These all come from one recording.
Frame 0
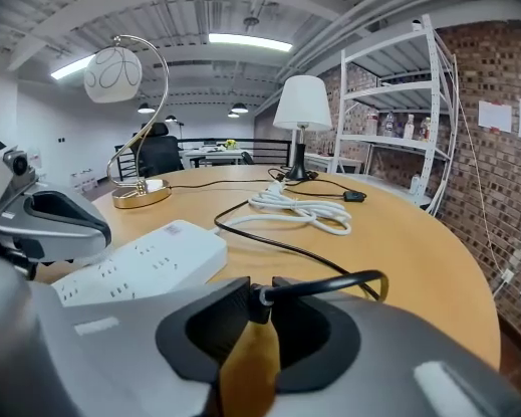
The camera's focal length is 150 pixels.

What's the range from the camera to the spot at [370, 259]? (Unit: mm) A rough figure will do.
165 mm
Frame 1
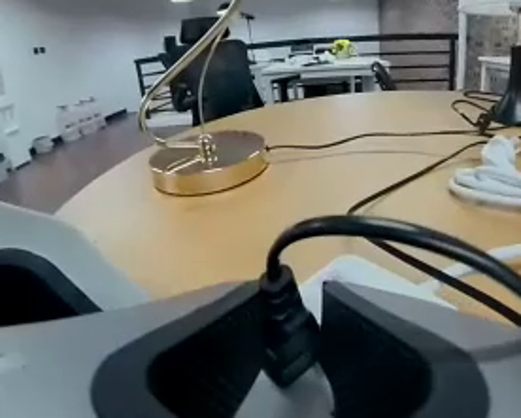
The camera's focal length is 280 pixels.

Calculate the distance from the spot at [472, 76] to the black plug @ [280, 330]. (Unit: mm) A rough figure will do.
3336 mm
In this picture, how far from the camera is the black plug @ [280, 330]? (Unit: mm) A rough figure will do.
112 mm
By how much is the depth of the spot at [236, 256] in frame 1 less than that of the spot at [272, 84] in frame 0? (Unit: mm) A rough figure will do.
3218 mm
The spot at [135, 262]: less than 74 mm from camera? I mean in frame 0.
no
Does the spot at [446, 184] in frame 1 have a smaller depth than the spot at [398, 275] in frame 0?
no
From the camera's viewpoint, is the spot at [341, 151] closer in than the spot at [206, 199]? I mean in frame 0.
no
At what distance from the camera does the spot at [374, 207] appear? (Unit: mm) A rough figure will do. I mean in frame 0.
323 mm
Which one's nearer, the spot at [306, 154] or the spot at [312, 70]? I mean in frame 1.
the spot at [306, 154]
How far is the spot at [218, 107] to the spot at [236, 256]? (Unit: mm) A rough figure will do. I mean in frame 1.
1690 mm
